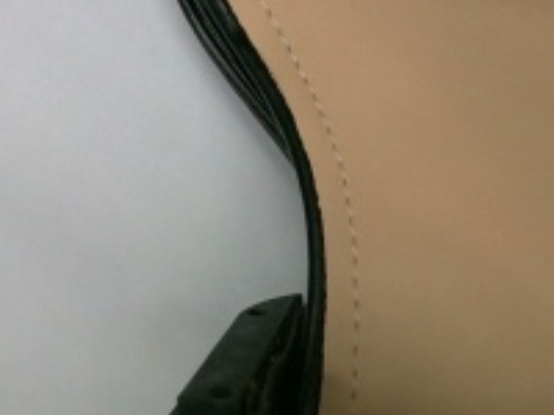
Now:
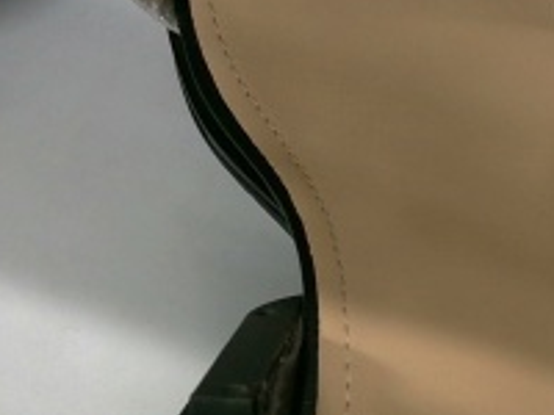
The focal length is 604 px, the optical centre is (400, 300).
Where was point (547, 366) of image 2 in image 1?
moved
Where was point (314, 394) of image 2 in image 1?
on the gripper
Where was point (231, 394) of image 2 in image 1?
on the gripper
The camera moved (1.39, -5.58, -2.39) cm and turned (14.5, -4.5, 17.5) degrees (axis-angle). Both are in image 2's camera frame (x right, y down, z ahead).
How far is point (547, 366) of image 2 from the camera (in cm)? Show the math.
Same point in image 1: it moved, so can't triangulate
Depth by eye ≈ 7.8 cm
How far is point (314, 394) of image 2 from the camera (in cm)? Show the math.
Same point in image 1: it moves with the camera, so can't triangulate
Depth by eye ≈ 7.9 cm
